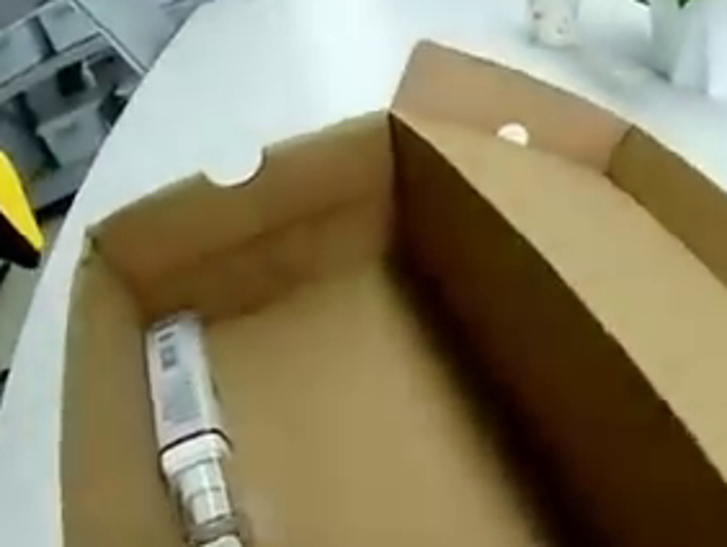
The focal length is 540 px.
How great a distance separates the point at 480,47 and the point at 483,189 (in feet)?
1.592

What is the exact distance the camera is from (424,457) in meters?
0.206

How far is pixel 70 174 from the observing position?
228.8 cm

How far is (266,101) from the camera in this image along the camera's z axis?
550mm

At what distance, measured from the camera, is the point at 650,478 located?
123 mm

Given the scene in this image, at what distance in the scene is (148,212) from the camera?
239 mm

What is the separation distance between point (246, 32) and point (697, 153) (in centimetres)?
73.7

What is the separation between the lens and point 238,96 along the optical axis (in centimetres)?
58.3

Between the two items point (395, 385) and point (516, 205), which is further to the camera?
point (395, 385)

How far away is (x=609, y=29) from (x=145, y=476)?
765mm

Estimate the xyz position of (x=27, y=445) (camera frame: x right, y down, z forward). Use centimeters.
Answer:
(-19.4, 8.0, 25.8)

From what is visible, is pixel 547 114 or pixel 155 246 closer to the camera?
pixel 155 246

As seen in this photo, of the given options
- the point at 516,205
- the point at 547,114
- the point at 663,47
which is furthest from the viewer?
the point at 663,47

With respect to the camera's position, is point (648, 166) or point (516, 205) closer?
point (516, 205)

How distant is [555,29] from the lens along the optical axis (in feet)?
1.938

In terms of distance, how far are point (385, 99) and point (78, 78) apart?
8.180 ft

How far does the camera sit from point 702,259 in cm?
25.1

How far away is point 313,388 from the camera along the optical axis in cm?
24.3

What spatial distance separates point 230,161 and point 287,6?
2.295 ft

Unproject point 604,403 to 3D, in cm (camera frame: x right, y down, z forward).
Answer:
(6.8, 3.4, 14.1)

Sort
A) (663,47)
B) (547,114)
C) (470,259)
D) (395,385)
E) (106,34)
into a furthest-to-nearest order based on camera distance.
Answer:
(106,34) → (663,47) → (547,114) → (395,385) → (470,259)

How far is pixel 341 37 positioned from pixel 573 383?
670 millimetres

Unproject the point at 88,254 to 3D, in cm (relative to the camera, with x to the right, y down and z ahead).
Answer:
(-11.9, -1.6, 22.0)
